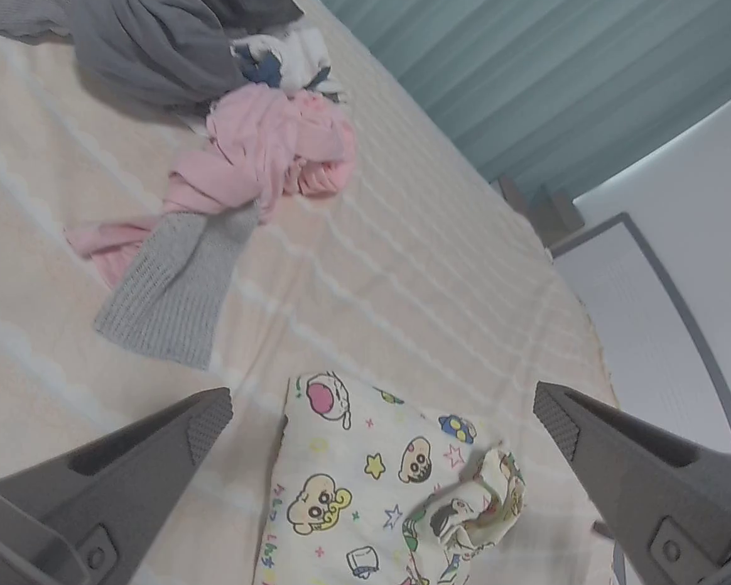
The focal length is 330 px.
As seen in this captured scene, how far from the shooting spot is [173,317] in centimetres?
23.5

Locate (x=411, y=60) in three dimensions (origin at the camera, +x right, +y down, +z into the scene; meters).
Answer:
(0.189, -0.979, 1.151)

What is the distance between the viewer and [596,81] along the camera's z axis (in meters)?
1.049

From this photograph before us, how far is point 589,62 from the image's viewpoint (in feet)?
3.259

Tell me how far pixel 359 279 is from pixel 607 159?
66.36 inches

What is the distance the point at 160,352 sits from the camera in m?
0.219

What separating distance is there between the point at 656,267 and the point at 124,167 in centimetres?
157.1

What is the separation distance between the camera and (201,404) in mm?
88

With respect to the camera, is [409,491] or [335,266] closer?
[409,491]

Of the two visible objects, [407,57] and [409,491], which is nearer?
[409,491]

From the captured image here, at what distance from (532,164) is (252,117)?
5.409ft

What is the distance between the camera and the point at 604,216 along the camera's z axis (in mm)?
1339

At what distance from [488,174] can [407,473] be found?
1.636 meters

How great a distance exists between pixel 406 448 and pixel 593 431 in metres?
0.260

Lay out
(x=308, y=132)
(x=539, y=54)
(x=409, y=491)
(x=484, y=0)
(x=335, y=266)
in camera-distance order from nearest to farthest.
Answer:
(x=409, y=491) < (x=308, y=132) < (x=335, y=266) < (x=484, y=0) < (x=539, y=54)

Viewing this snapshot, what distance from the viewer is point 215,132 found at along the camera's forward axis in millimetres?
255

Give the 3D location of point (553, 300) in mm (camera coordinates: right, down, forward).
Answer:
(561, 38, 896)

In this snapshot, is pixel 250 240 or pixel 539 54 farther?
pixel 539 54

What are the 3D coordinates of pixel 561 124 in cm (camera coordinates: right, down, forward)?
(94.1, -76.8, 125.3)

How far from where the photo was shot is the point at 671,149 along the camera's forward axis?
1139 millimetres

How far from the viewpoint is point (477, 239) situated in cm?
83.4

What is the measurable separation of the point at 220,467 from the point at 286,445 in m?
0.051

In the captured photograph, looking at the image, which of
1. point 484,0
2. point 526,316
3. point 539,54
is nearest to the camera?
point 526,316
